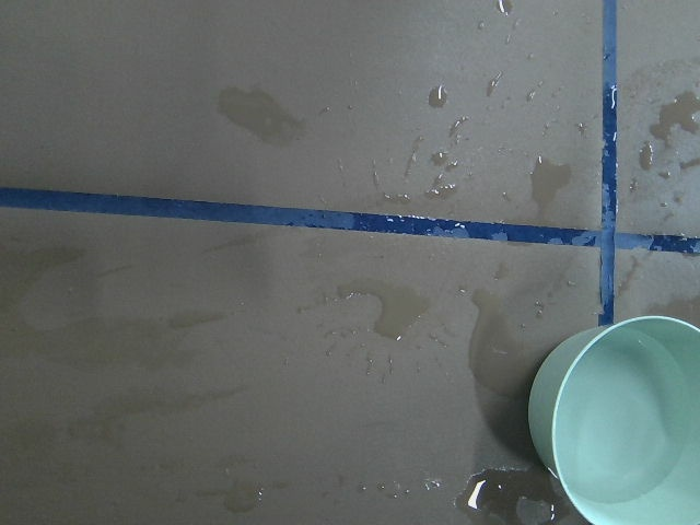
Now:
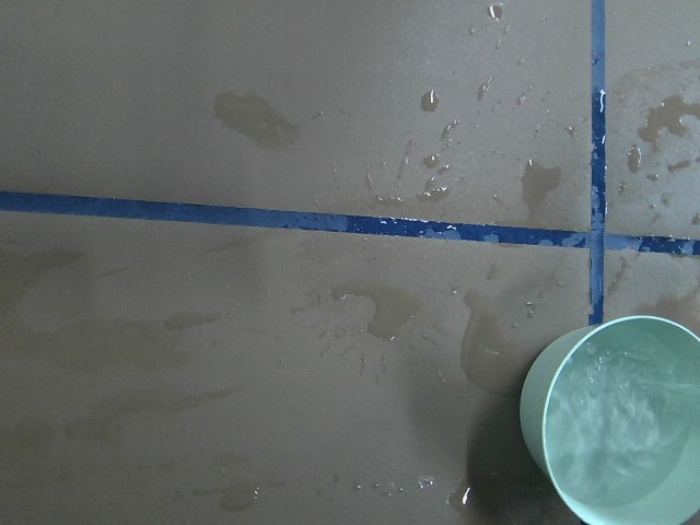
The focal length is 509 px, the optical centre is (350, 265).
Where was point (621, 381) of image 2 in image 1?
[631, 380]
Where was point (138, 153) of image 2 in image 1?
[142, 149]
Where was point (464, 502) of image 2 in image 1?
[471, 504]
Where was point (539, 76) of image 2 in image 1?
[549, 71]
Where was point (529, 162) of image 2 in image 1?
[539, 159]
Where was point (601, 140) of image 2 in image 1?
[612, 137]
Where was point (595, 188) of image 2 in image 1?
[606, 186]
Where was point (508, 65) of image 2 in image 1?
[517, 60]
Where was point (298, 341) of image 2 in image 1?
[303, 341]
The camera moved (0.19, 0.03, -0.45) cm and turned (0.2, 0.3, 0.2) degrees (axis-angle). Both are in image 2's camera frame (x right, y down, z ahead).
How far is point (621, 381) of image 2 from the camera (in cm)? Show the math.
Same point in image 1: (631, 380)
Lens distortion: small
Corrected for the turn = (631, 380) rotated by (-0.2, -0.3, -0.2) degrees = (628, 381)
Shift in x = 628 − 621 = 7 px, too small to triangulate
Depth by eye ≈ 31.4 cm
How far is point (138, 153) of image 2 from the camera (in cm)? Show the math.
Same point in image 1: (142, 149)
Lens distortion: small
Corrected for the turn = (142, 149) rotated by (-0.2, -0.3, -0.2) degrees = (139, 151)
Shift in y = 151 − 153 = -2 px, too small to triangulate
Depth by eye ≈ 27.0 cm
